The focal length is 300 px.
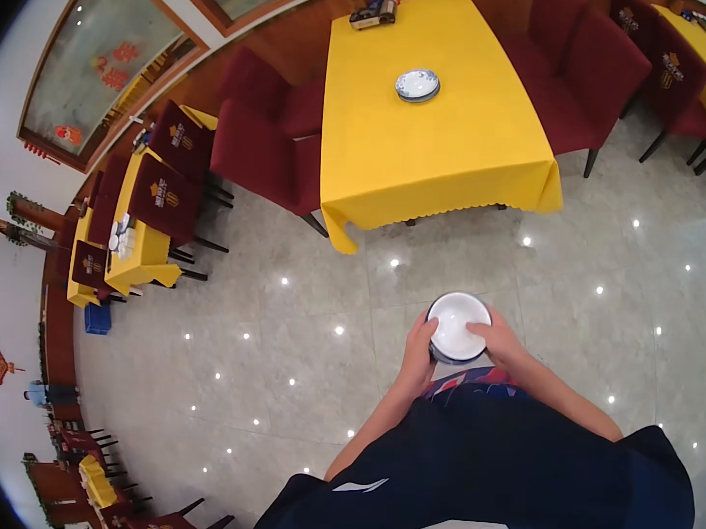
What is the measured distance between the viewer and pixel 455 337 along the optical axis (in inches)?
18.91

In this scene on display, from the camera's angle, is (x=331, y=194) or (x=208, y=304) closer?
(x=331, y=194)

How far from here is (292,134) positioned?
4.890 ft

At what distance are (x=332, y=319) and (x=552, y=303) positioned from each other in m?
1.213

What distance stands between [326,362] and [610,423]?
1508 millimetres

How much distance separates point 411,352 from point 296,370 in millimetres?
1412

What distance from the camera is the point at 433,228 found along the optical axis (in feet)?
5.247

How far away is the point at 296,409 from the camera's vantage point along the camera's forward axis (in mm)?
1682

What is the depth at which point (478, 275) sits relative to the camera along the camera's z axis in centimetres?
145.5

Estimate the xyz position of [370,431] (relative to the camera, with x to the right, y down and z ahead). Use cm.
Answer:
(2.0, 26.8, 42.4)

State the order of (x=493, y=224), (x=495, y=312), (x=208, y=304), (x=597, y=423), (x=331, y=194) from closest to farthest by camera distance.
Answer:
1. (x=597, y=423)
2. (x=495, y=312)
3. (x=331, y=194)
4. (x=493, y=224)
5. (x=208, y=304)

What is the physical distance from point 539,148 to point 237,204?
2150 mm

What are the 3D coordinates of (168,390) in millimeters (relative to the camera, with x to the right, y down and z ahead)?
(-1593, 1028, 1976)

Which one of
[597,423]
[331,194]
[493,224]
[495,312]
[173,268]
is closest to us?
[597,423]

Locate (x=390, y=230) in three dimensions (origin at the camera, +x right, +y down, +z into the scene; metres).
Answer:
(0.220, -0.201, 1.724)

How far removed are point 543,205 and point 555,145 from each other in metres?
0.245

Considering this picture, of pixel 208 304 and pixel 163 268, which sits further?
pixel 208 304

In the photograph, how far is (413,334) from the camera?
0.469 metres

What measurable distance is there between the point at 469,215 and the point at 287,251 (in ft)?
3.819

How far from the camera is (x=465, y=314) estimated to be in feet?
1.585

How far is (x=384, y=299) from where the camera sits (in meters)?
1.639

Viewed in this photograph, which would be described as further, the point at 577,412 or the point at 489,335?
the point at 489,335

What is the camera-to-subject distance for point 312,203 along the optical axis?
1.514m
